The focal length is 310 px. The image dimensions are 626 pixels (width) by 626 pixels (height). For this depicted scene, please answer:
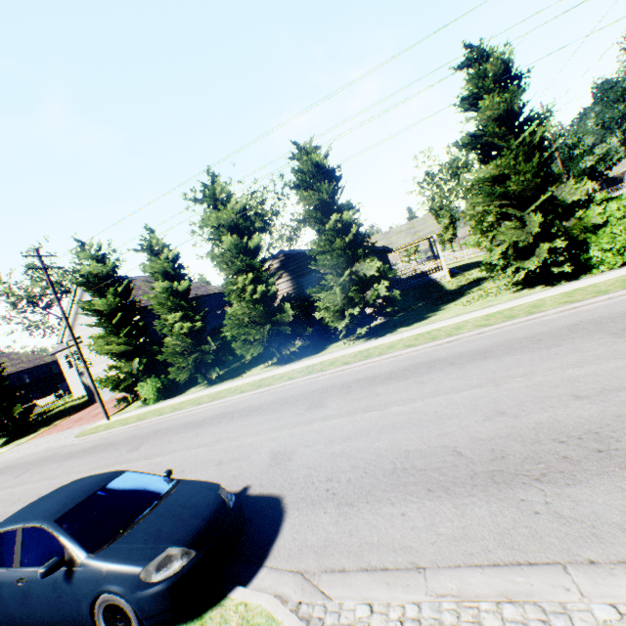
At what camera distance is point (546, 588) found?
290cm

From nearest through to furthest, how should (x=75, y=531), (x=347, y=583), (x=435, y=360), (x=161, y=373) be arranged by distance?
(x=347, y=583) < (x=75, y=531) < (x=435, y=360) < (x=161, y=373)

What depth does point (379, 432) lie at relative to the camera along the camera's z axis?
6.78 metres

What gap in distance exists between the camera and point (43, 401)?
172ft

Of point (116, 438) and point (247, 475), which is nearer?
point (247, 475)

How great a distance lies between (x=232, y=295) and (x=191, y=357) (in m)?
5.45

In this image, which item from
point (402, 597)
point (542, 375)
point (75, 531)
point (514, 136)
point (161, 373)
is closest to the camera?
point (402, 597)

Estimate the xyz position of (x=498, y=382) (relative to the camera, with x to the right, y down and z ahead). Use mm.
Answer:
(4162, 1570, 7027)

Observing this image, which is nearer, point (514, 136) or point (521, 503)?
point (521, 503)

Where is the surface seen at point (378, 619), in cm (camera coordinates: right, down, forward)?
(66, 311, 317)

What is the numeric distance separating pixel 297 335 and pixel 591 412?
47.7 ft

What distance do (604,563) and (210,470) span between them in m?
7.54

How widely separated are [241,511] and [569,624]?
13.5ft

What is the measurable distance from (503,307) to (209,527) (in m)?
12.8

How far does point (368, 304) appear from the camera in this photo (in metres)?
15.6

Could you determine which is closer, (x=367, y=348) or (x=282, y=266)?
(x=367, y=348)

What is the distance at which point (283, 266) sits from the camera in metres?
21.6

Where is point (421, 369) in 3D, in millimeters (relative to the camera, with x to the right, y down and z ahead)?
(3316, 1725, 9602)

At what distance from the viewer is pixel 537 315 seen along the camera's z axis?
10.3 meters

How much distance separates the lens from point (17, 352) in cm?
6038

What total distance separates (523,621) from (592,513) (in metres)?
1.50

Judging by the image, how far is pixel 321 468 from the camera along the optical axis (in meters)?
6.26

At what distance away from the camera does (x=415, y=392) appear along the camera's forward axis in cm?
809
